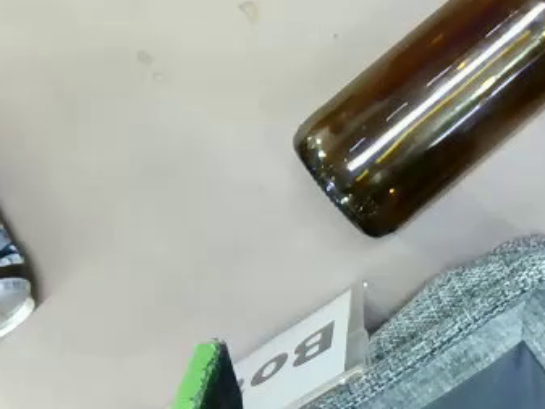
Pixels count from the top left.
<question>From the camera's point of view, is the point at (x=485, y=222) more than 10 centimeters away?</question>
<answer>yes</answer>
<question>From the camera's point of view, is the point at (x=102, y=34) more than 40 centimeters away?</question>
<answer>no</answer>
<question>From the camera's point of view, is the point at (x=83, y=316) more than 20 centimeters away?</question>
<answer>yes</answer>
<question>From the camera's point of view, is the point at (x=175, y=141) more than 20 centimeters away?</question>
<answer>yes</answer>
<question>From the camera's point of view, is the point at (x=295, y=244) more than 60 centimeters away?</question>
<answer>no</answer>
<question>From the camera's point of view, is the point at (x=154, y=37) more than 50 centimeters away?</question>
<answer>no</answer>
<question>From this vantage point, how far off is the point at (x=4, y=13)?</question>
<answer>31.8 centimeters</answer>
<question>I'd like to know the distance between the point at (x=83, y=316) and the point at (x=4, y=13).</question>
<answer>18.7 centimeters</answer>
